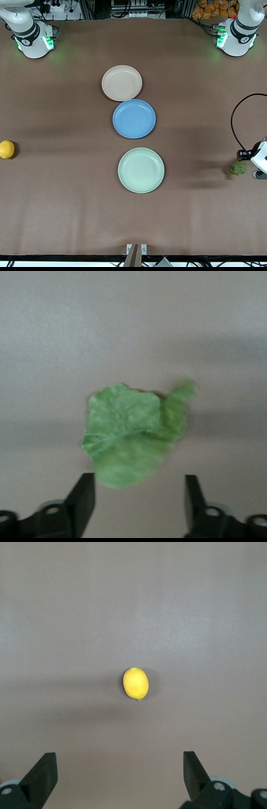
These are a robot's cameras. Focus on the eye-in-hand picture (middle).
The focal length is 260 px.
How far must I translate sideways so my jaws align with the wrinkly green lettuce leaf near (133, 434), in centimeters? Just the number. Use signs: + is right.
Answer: -1.5
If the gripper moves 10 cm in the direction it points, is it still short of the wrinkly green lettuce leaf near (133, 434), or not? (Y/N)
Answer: Y
